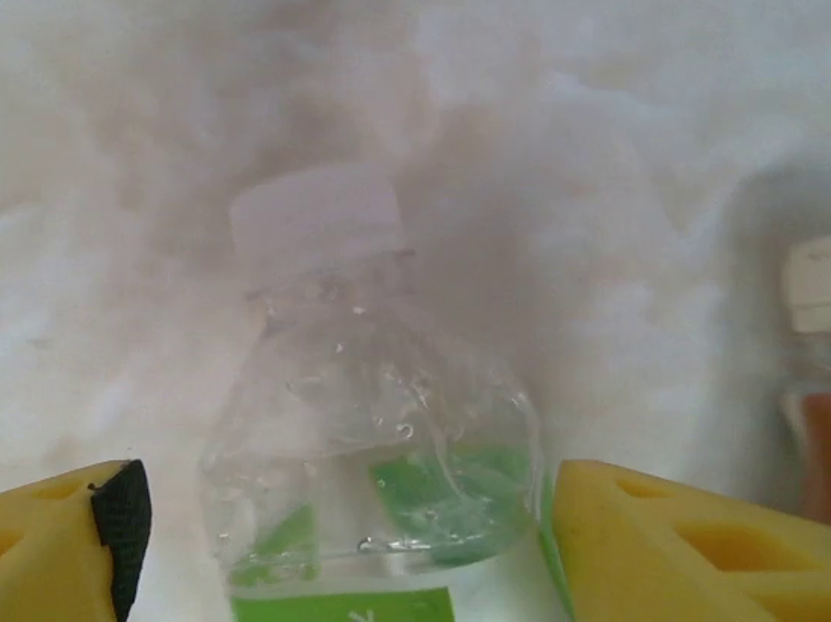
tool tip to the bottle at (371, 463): 4 centimeters.
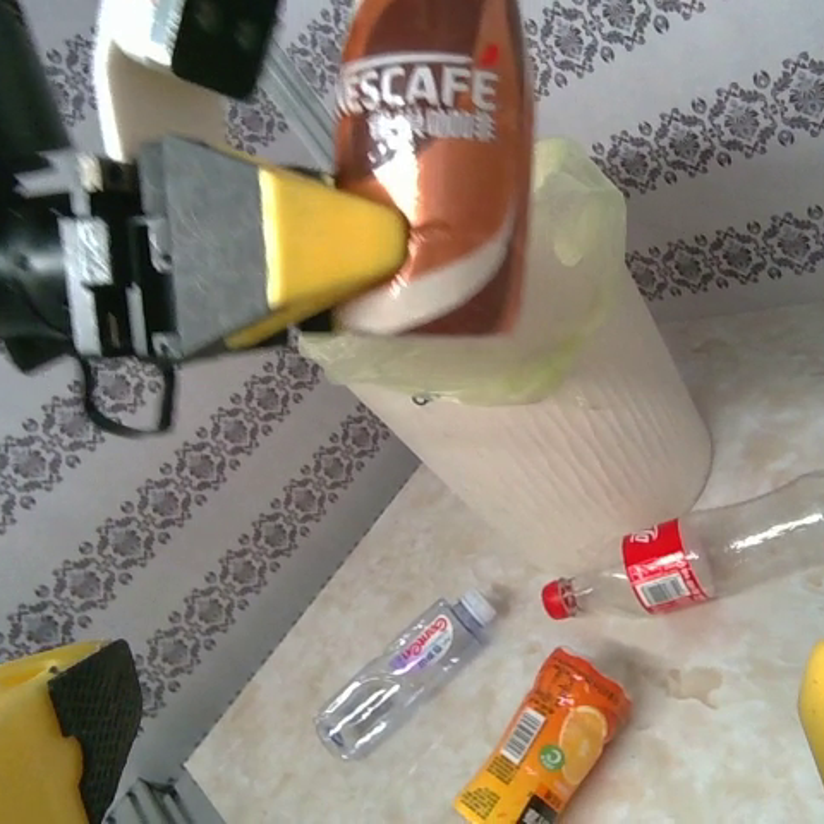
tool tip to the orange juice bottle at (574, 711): 38 centimeters.
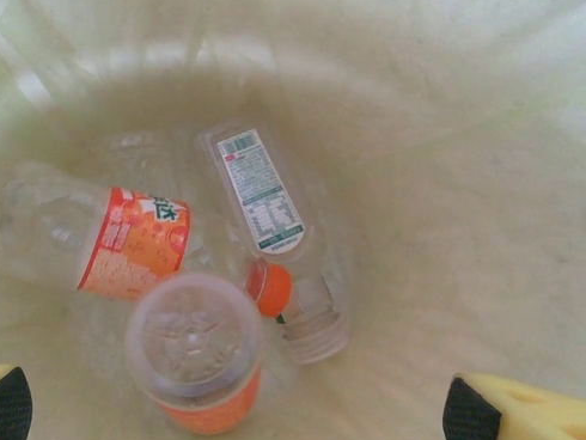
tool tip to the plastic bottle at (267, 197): 20 centimeters.
